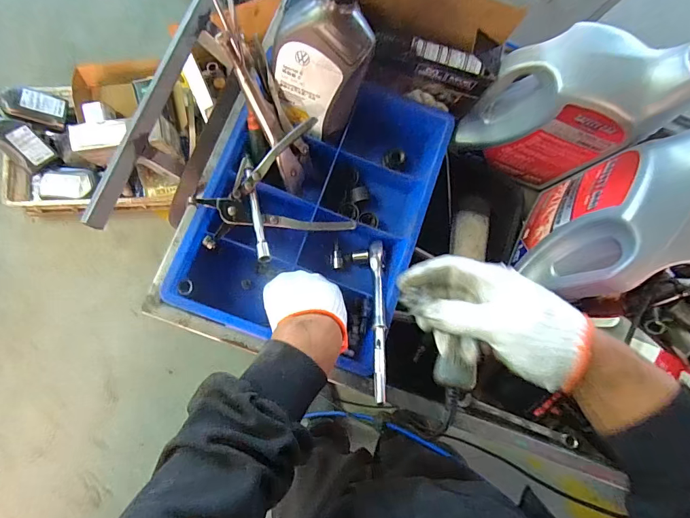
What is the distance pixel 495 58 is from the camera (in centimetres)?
54.0

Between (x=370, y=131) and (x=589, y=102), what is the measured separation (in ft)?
0.900

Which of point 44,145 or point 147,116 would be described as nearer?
point 147,116

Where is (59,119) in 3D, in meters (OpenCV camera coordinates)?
(-1.034, -0.501, 1.345)

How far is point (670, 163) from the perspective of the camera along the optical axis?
1.535 ft

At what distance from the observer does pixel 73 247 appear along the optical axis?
138.4cm

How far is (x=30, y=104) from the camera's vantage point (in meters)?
1.294

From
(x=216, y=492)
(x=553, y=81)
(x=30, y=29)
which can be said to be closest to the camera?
(x=216, y=492)

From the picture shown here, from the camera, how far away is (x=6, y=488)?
4.130 ft

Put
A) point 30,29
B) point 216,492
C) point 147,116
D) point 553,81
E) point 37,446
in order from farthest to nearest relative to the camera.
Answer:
point 30,29
point 37,446
point 553,81
point 147,116
point 216,492

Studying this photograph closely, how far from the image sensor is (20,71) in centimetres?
144.2

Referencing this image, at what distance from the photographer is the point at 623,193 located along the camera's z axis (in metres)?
0.490

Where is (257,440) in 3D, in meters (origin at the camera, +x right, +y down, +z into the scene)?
(-0.068, 0.138, 0.294)

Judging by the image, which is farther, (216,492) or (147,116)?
(147,116)

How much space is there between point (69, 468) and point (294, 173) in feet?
4.724

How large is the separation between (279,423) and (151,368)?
1.263m

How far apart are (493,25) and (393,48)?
12.8 cm

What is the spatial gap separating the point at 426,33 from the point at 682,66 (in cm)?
28.7

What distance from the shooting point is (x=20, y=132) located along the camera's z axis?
4.191ft

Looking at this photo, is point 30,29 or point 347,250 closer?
point 347,250

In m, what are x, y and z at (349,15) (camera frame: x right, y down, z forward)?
(0.004, -0.266, 0.428)

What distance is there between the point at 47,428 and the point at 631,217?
66.73 inches

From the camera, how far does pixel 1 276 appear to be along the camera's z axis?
1.314 meters
